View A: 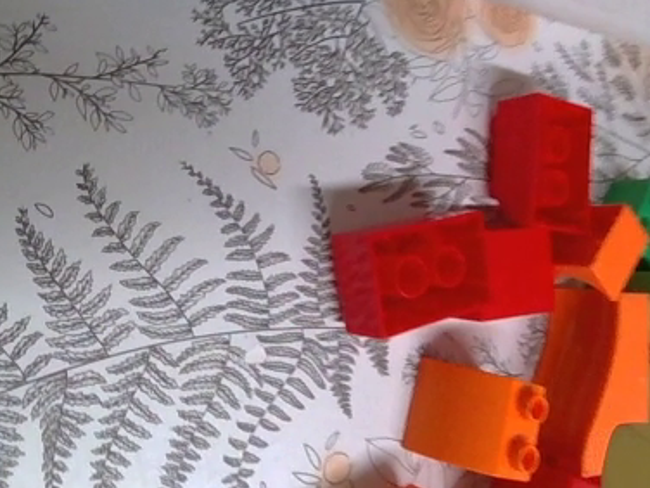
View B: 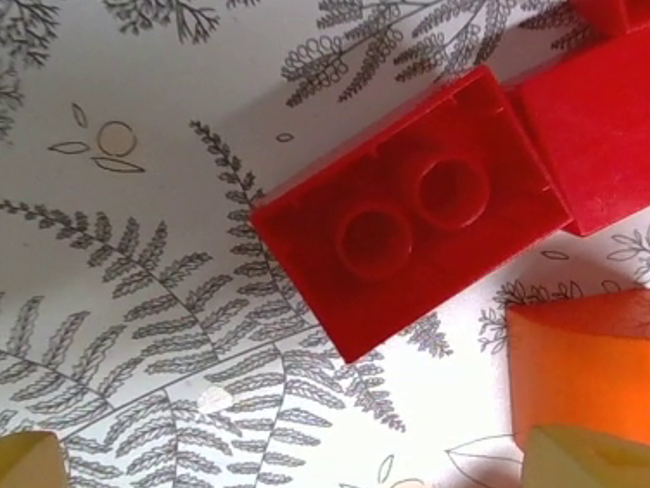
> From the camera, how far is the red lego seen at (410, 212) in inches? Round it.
5 in from the camera.
